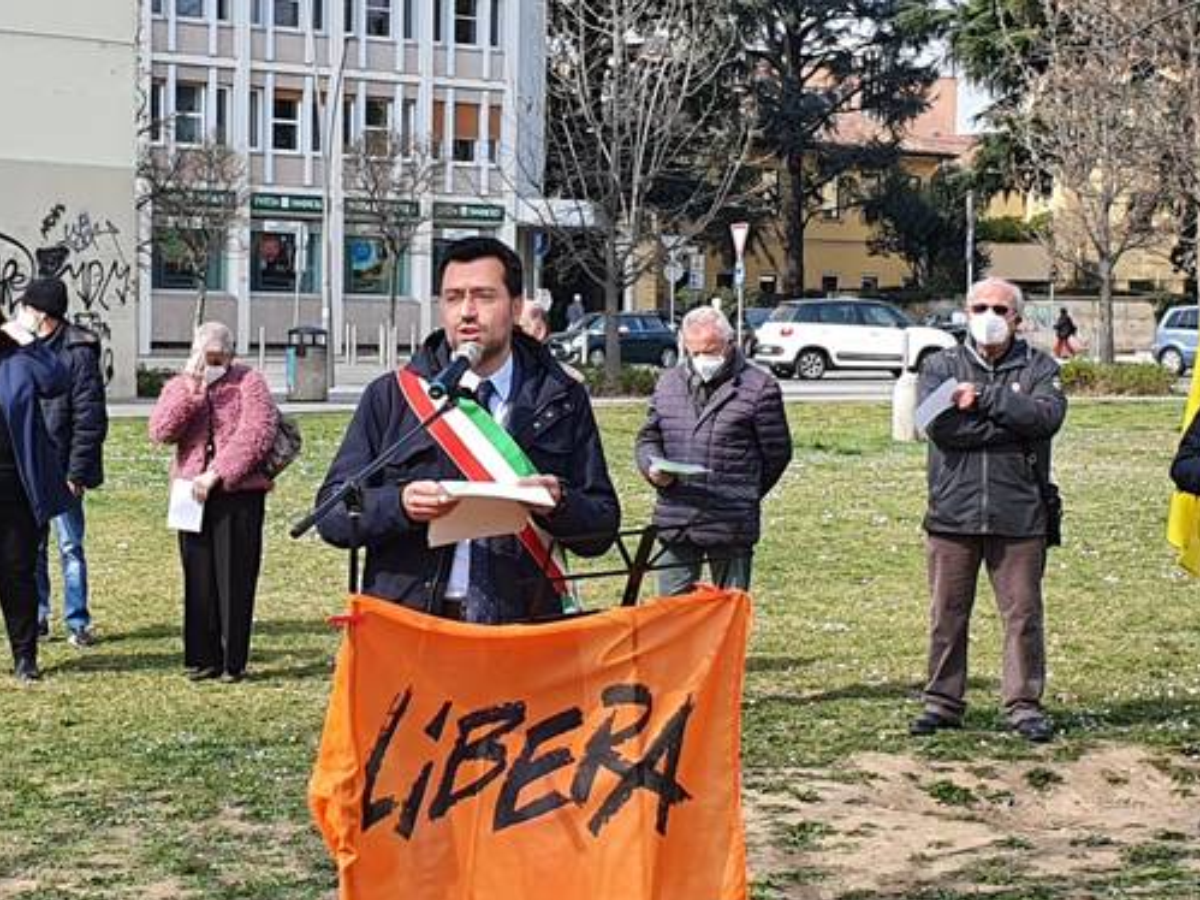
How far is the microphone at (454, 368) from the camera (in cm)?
569.5
